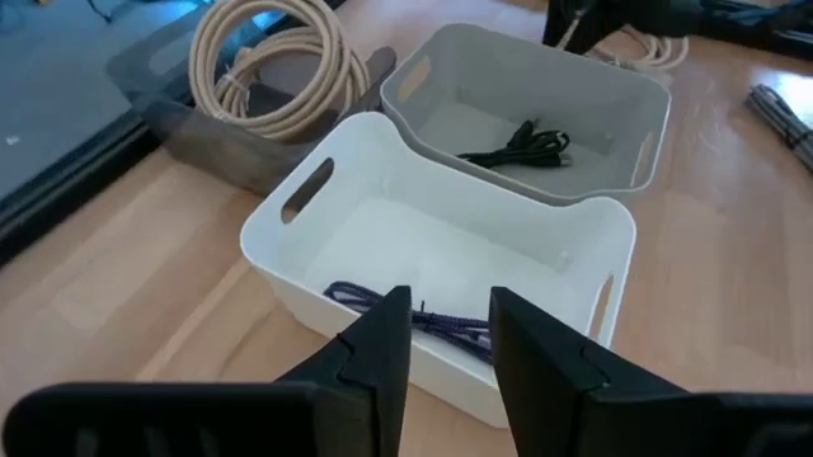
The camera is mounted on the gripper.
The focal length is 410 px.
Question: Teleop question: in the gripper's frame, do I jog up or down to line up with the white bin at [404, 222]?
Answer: Down

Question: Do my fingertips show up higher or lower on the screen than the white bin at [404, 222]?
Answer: Lower

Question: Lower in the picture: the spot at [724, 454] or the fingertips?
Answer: The spot at [724, 454]

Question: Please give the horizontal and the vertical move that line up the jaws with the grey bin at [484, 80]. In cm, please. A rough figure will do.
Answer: Right 6 cm, up 6 cm

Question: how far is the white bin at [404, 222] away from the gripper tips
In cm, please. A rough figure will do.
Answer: 22 cm

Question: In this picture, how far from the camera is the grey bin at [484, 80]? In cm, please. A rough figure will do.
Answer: 39 cm

